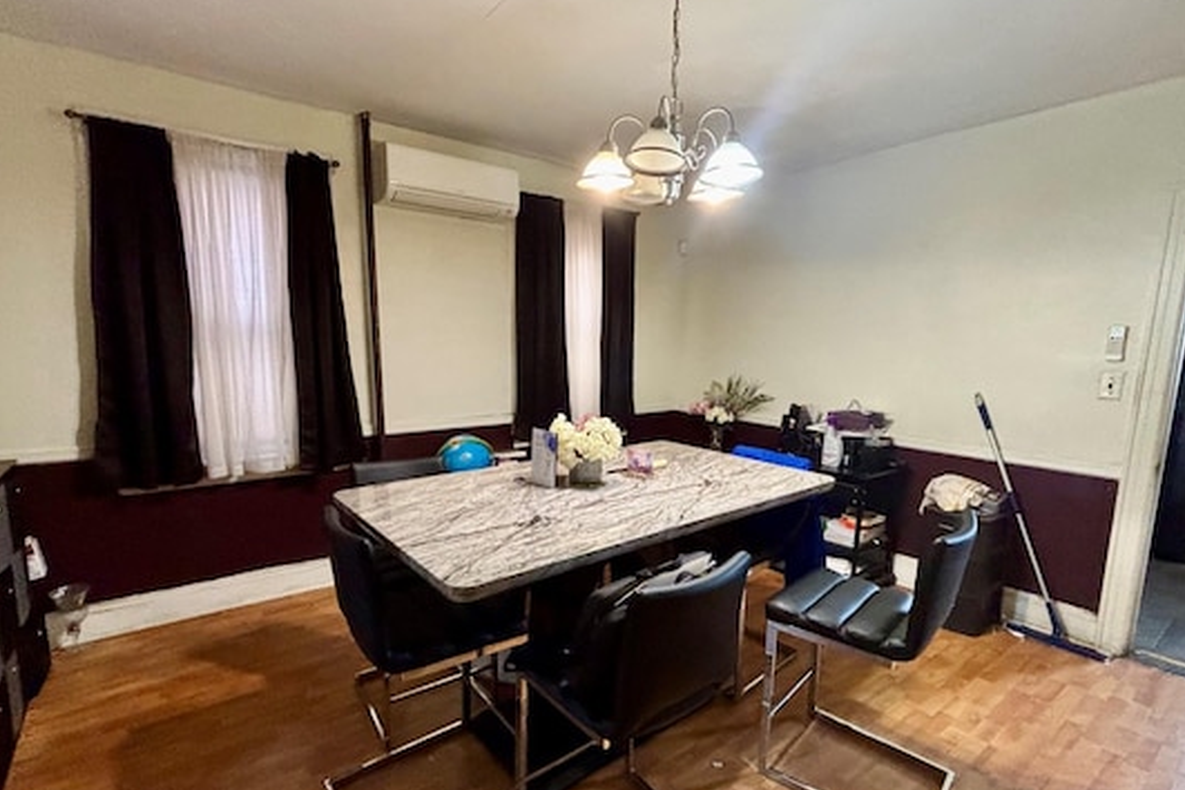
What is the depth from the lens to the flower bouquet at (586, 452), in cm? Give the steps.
Edge pixels: (549, 432), (622, 432)
Real size across the view ≈ 26.6 cm
Apparent size = 622 - 549 = 73 px
Focal length ≈ 590 px
Depth = focal length * real size / apparent size = 590 * 26.6 / 73 = 215.0 cm
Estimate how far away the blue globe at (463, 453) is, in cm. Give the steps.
Edge pixels: (438, 456), (492, 451)
Real size across the view ≈ 23.6 cm
Apparent size = sqrt((492 - 438)^2 + (456 - 451)^2) = 54 px
Depth = focal length * real size / apparent size = 590 * 23.6 / 54 = 257.9 cm
